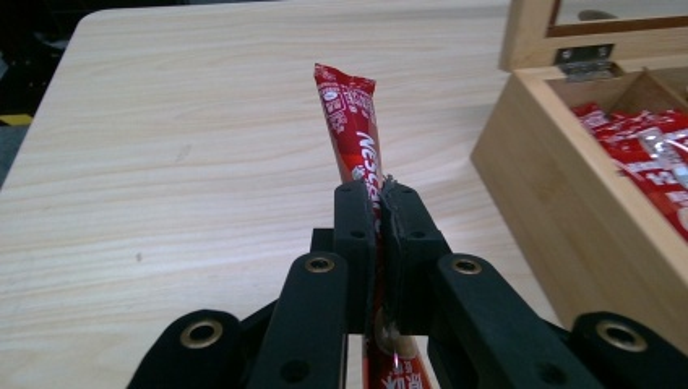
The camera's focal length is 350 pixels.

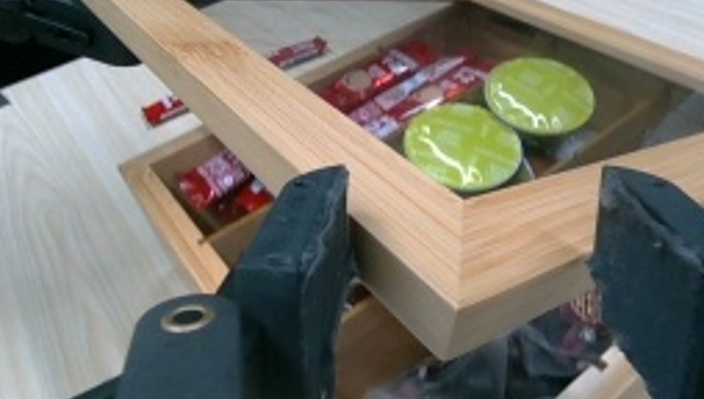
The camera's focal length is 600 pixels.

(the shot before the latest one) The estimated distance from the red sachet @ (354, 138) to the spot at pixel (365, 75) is 0.211 m.
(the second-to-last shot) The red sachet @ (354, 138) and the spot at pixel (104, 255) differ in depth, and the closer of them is the red sachet @ (354, 138).
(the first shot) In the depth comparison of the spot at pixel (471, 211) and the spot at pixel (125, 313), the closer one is the spot at pixel (125, 313).
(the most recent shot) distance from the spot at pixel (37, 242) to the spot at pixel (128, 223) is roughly 0.055 m
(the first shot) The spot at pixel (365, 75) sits 0.312 m from the camera.
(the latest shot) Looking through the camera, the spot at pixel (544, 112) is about 0.268 m away.
